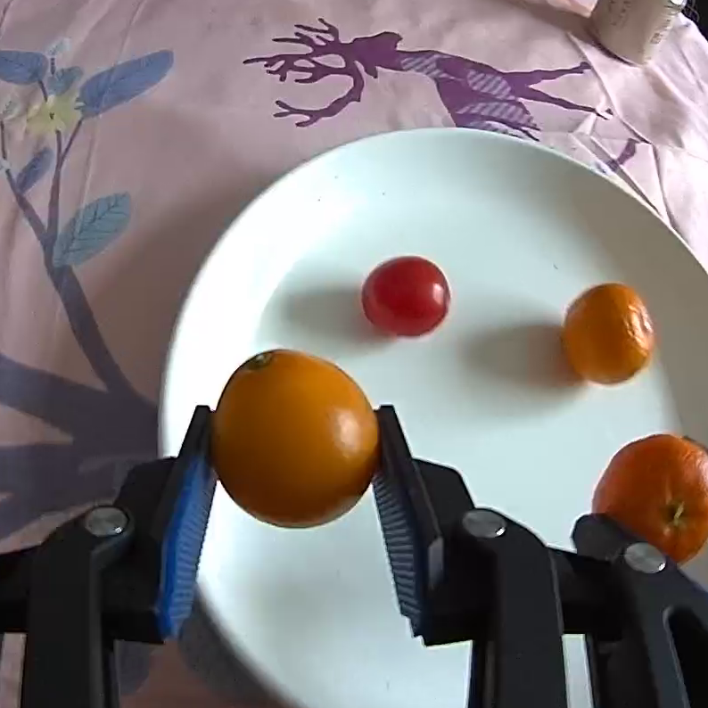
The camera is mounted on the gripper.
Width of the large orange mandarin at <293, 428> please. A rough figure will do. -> 34 millimeters
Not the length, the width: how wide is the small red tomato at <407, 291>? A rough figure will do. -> 32 millimeters
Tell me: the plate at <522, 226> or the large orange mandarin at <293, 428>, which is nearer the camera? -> the large orange mandarin
